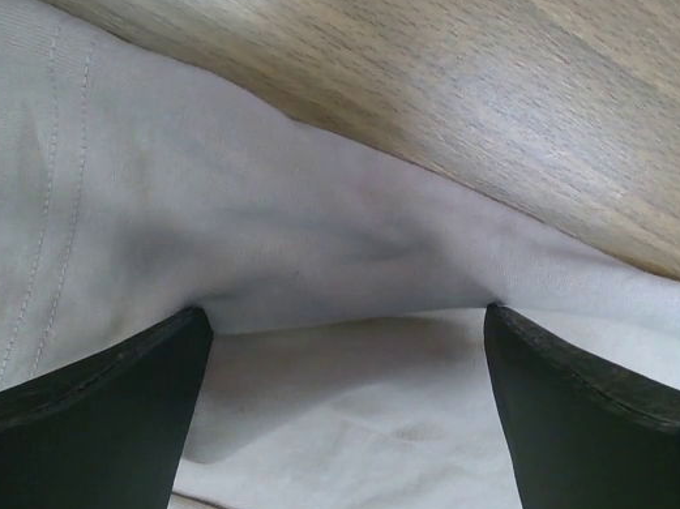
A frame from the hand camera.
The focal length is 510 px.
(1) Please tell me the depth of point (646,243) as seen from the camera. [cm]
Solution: about 15.9 centimeters
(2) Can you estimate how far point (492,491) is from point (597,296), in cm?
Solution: about 8.8 centimeters
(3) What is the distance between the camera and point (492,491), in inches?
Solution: about 7.7 inches
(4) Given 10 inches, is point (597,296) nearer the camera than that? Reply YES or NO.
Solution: YES
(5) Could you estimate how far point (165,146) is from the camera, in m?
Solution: about 0.135 meters
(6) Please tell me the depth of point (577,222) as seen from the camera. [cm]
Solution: about 15.4 centimeters
